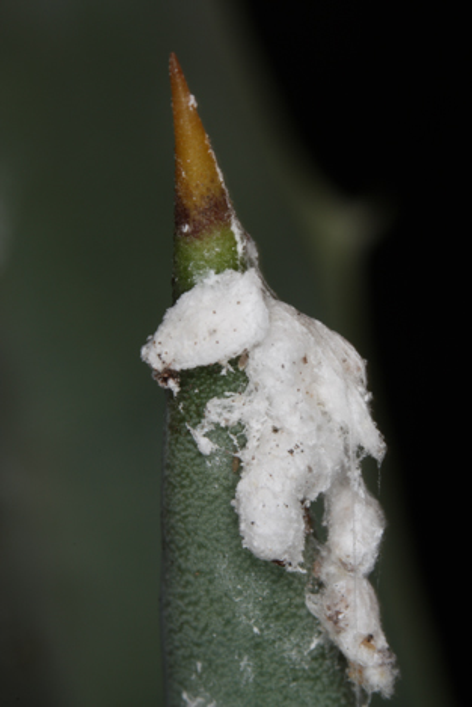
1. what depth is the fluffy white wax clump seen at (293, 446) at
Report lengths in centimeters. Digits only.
2.7
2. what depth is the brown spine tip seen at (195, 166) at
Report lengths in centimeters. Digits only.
2.6
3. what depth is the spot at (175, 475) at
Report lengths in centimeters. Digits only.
2.8
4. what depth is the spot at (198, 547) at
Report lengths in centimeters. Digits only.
2.8
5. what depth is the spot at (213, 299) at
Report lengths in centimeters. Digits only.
2.7
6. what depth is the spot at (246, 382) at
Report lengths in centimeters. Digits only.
2.7
